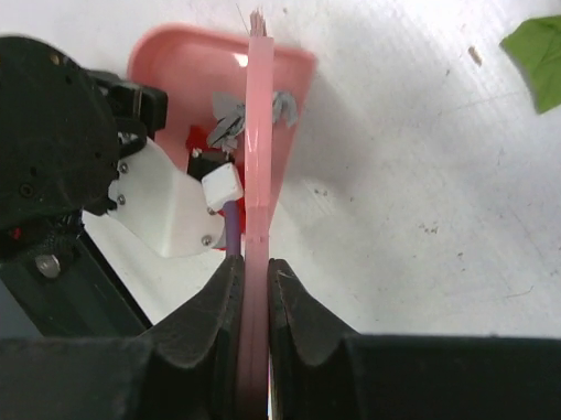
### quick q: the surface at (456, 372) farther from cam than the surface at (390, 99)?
no

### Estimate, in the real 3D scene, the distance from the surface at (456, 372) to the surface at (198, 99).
The surface at (456, 372) and the surface at (198, 99) sit about 0.321 meters from each other.

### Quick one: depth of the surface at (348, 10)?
The surface at (348, 10) appears at a camera distance of 0.278 meters.

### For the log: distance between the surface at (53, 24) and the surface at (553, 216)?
A straight line from the surface at (53, 24) to the surface at (553, 216) would be 0.402 meters long.

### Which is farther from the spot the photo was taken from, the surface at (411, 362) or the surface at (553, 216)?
In this photo, of the surface at (411, 362) and the surface at (553, 216), the more distant one is the surface at (553, 216).

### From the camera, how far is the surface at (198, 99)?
In this image, the depth of the surface at (198, 99) is roughly 0.329 meters.

